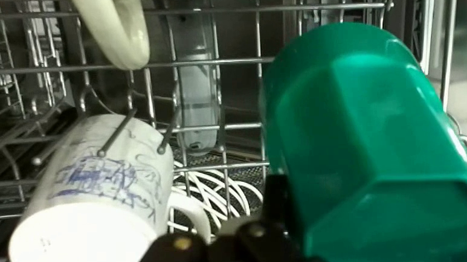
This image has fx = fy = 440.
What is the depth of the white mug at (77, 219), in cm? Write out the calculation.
Actual size ≈ 11.7 cm
Edges: (9, 261), (174, 161)
Size in pixels = √((174 - 9)² + (261 - 161)²) = 193 px
Depth = focal length × actual size / size in pixels = 440 × 11.7 / 193 = 26.7 cm
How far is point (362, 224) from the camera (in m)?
0.130
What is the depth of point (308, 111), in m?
0.161
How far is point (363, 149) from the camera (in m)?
0.136
